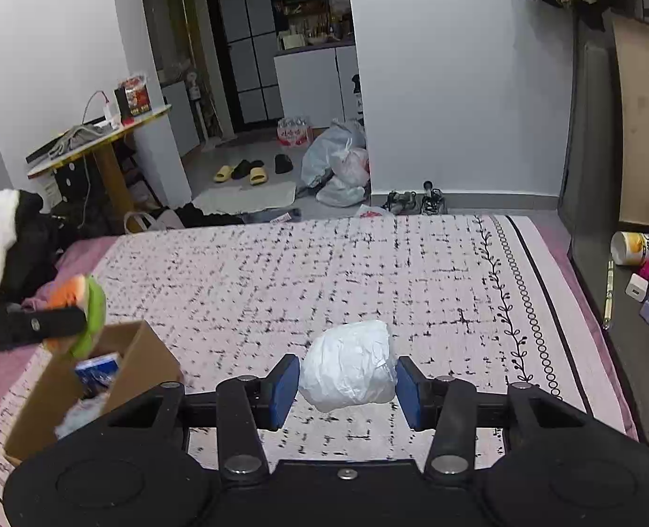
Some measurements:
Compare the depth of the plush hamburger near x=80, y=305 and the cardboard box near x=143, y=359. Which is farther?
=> The cardboard box
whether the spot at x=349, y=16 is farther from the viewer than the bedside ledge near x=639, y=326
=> Yes
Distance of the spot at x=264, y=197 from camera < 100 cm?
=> No
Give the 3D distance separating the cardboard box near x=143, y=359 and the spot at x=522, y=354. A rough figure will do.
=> Approximately 42 cm
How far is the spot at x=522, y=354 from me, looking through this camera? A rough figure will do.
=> Approximately 35 cm
